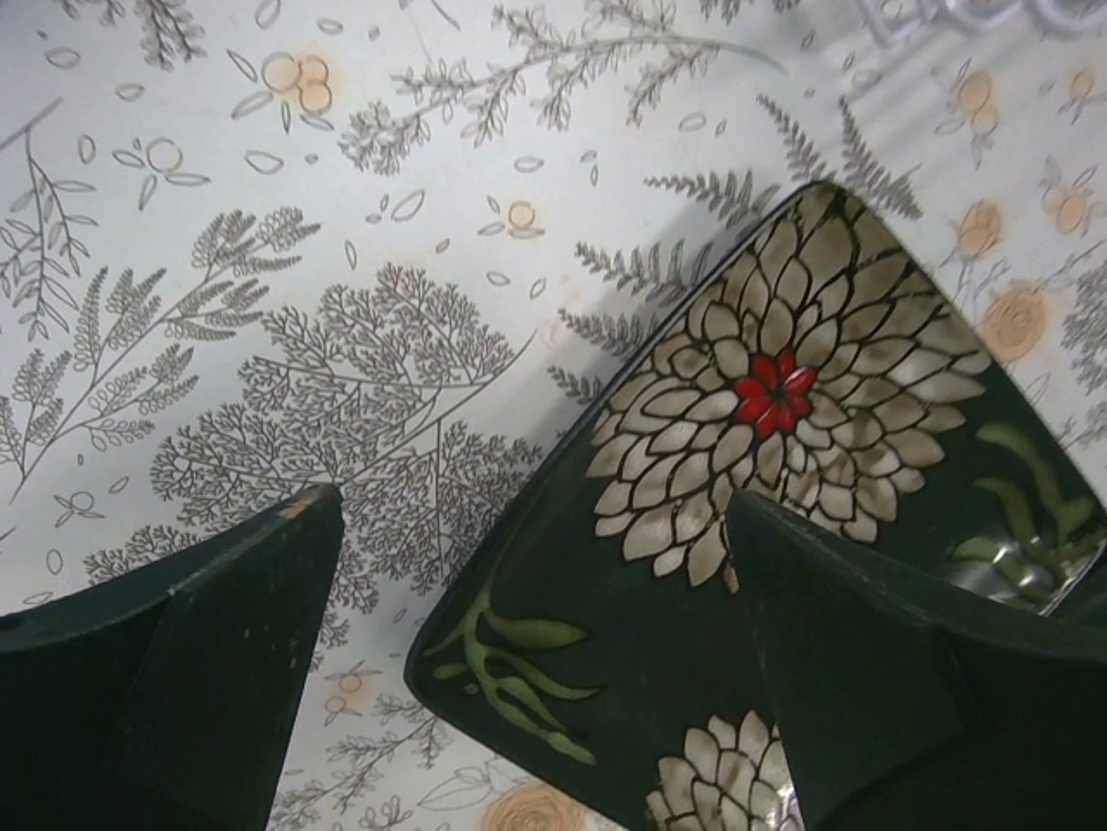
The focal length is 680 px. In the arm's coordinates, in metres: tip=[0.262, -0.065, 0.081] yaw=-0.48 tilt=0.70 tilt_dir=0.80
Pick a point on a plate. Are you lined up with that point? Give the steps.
Plate: pixel (692, 450)
Spot straight below the gripper: (487, 436)
Offset right in the picture ~ 0.064 m
Offset up in the picture ~ -0.005 m
Picture right, in the arm's axes = (cos(yaw), sin(yaw)) = (cos(-0.48), sin(-0.48)) = (0.887, -0.462)
Picture up, in the arm's axes = (-sin(yaw), cos(yaw)) = (0.462, 0.887)
Move = offset right * picture right + offset up * picture up = 0.064 * (0.887, -0.462) + (-0.005) * (0.462, 0.887) = (0.054, -0.034) m
New position = tip + move = (0.262, -0.065) + (0.054, -0.034) = (0.316, -0.099) m
Length of the move = sqrt(0.054**2 + (-0.034)**2) = 0.064 m
Lined up (within 0.02 m)? 0.064 >= 0.02, so no
